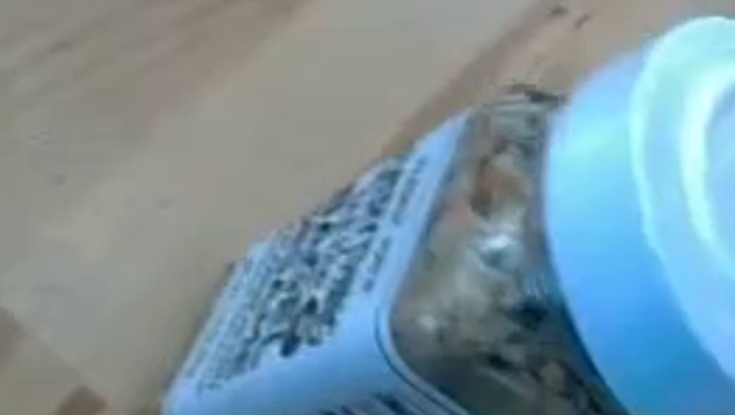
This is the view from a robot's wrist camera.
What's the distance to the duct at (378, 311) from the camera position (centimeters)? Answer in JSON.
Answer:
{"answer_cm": null}
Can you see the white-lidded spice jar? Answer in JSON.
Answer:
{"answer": true}
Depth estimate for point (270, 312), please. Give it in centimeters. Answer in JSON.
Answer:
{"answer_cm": 13.0}
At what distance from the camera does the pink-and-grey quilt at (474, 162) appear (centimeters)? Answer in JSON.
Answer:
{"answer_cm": null}
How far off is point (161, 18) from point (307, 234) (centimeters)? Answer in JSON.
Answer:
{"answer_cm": 7.5}
